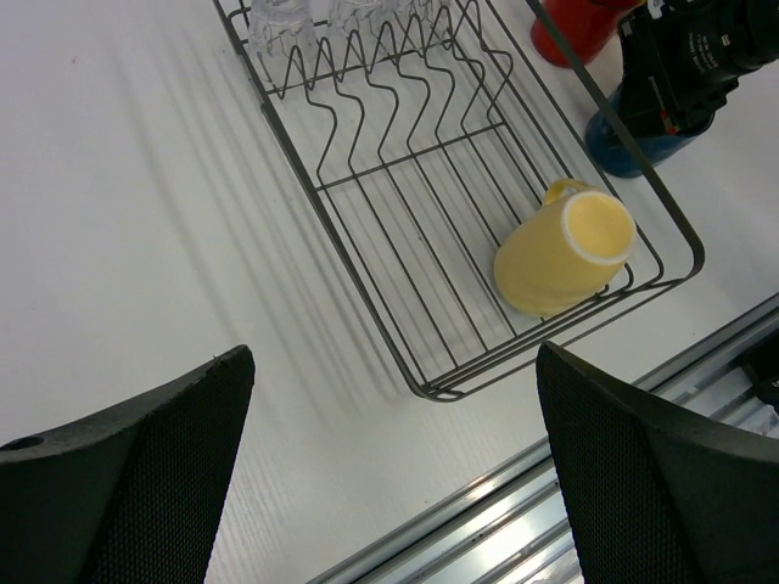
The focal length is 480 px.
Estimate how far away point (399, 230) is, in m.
0.437
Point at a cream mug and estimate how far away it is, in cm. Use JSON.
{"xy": [562, 250], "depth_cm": 32.5}
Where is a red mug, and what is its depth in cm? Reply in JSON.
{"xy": [582, 24], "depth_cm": 48.1}
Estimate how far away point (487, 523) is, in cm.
37.8
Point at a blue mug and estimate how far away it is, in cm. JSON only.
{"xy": [662, 147], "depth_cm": 45.6}
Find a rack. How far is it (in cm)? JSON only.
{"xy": [319, 185], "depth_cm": 43.7}
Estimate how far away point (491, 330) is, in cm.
42.4
